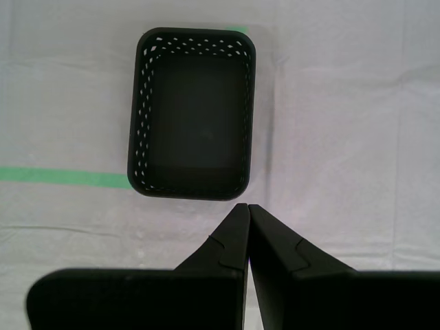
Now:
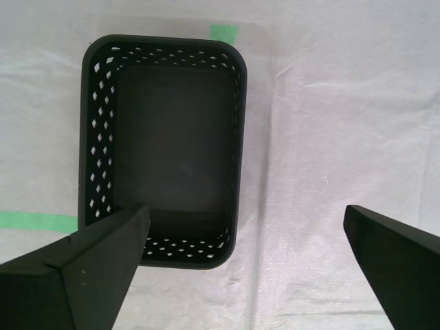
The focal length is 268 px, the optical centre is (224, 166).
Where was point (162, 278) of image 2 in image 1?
[187, 225]
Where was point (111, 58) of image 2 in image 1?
[154, 47]
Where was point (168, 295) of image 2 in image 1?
[192, 240]
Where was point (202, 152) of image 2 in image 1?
[220, 121]
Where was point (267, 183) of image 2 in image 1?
[272, 145]
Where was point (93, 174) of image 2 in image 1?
[138, 130]
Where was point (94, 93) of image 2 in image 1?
[142, 70]
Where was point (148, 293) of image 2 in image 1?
[175, 238]
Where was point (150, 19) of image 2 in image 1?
[181, 22]
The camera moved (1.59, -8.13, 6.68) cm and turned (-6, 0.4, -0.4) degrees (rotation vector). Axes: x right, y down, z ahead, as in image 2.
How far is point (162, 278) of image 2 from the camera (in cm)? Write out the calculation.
Match in image 1: (187, 225)
Lens distortion: small
Corrected for the turn = (187, 225) rotated by (6, -0.4, 0.4) degrees = (185, 196)
Disparity in y = 196 - 278 = -82 px
Pixels from centre = 196 - 166 = 30 px
Depth = (focal length * move down - pixels from centre * move ahead) / disparity = (268 * (-8.13) - 30 * 6.68) / (-82) = (-2178.84 - 200.4) / (-82) = -2379.24 / (-82) = 29.0 cm
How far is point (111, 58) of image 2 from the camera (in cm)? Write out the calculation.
Match in image 1: (154, 47)
Lens distortion: small
Corrected for the turn = (154, 47) rotated by (6, -0.4, 0.4) degrees = (149, 11)
Disparity in y = 11 - 58 = -47 px
Pixels from centre = 11 - 166 = -155 px
Depth = (focal length * move down - pixels from centre * move ahead) / disparity = (268 * (-8.13) - (-155) * 6.68) / (-47) = (-2178.84 - (-1035.4)) / (-47) = -1143.44 / (-47) = 24.3 cm
